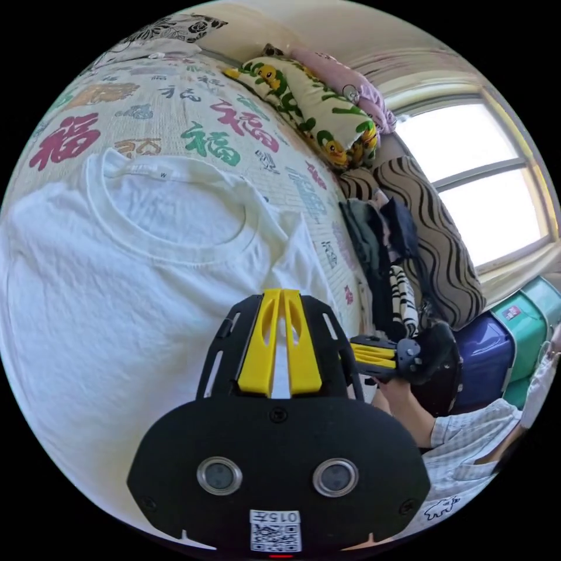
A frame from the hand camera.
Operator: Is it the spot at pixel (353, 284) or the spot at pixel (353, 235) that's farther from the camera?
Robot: The spot at pixel (353, 235).
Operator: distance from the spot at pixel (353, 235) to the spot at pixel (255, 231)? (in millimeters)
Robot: 551 mm.
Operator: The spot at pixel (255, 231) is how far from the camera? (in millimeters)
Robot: 236 mm.
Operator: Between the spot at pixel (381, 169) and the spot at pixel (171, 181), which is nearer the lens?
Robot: The spot at pixel (171, 181).
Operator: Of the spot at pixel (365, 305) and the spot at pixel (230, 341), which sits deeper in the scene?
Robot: The spot at pixel (365, 305).
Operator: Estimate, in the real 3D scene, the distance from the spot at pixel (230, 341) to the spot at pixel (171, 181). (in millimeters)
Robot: 211 mm.
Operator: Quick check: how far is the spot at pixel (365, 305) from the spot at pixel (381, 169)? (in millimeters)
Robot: 939 mm.
